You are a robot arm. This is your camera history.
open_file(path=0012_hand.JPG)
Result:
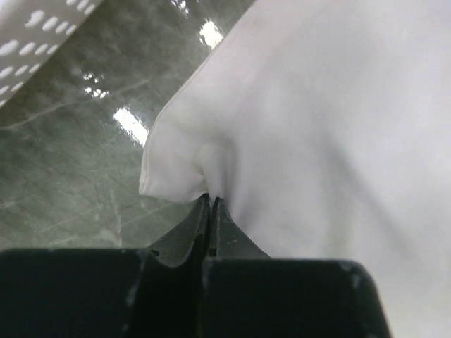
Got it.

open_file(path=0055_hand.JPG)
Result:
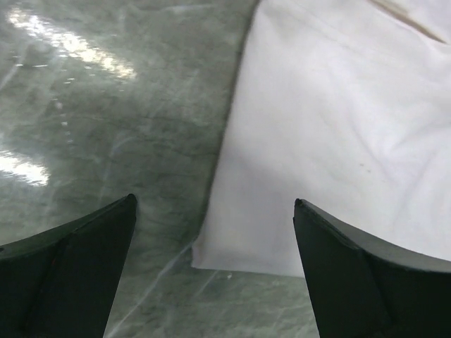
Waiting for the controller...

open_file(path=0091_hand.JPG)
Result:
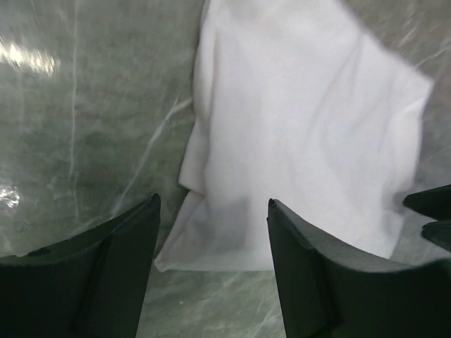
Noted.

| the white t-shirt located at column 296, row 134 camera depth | 0.206 meters. |
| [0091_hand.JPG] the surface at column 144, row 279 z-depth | 0.123 meters. |
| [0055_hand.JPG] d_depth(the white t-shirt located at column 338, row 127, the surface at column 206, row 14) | 0.048 meters. |
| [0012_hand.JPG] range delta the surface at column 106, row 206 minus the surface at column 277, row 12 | 0.023 meters. |
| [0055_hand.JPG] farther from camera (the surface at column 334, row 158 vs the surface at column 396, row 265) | The surface at column 334, row 158. |
